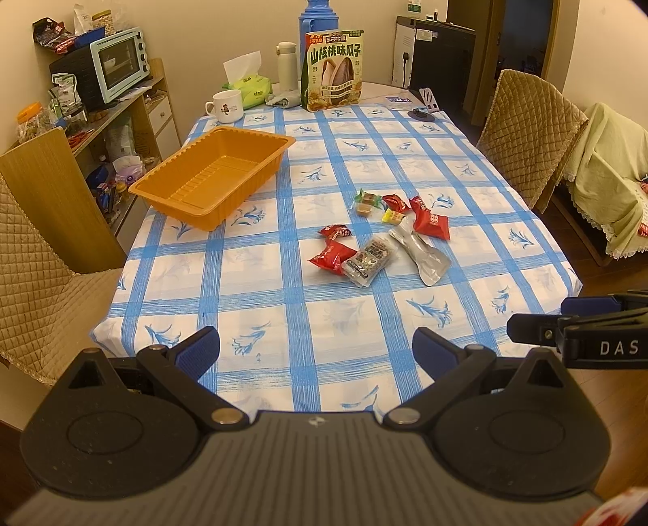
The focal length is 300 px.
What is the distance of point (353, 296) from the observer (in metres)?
0.39

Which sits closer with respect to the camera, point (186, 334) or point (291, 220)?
point (186, 334)

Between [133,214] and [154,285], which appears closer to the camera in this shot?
[154,285]

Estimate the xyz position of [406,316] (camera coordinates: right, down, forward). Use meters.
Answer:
(0.115, 0.077, 0.370)

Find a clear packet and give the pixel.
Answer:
(371, 261)

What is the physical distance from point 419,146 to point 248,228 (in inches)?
18.49

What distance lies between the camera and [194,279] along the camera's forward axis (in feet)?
1.36

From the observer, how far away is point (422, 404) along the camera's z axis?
2.49 inches

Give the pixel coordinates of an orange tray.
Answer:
[162, 190]

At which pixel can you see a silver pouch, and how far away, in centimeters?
(423, 255), 41.5 centimeters

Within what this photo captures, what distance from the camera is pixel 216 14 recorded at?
104.8cm

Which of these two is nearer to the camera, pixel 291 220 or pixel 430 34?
pixel 291 220

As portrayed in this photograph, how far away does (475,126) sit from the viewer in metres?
2.55

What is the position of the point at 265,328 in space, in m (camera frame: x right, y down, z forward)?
(-0.062, 0.088, 0.361)

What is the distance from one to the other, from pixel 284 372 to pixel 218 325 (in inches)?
4.21

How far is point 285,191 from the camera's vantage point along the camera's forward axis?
1.793ft

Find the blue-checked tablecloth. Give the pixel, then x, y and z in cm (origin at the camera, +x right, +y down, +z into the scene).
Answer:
(259,291), at (-7.6, 4.7, 39.9)

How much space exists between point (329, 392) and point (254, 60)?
930 mm

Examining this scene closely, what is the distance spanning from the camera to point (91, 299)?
756 mm

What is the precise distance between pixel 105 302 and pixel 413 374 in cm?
86.7

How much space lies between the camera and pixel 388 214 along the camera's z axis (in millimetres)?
493
